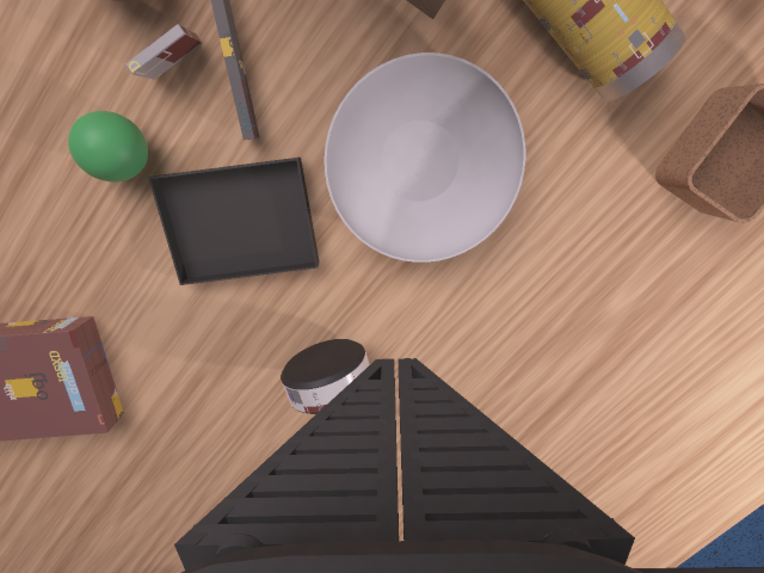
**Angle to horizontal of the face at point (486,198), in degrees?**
37

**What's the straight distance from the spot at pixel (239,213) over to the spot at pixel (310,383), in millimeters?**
174

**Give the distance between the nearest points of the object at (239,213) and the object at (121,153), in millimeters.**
7

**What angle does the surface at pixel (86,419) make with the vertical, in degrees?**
90

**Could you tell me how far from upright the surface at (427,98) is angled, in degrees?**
64

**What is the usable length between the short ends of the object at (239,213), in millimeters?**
130

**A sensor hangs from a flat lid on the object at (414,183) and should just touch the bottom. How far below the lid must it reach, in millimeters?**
40

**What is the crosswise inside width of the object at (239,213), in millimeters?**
99

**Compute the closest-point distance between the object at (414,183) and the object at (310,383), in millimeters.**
97

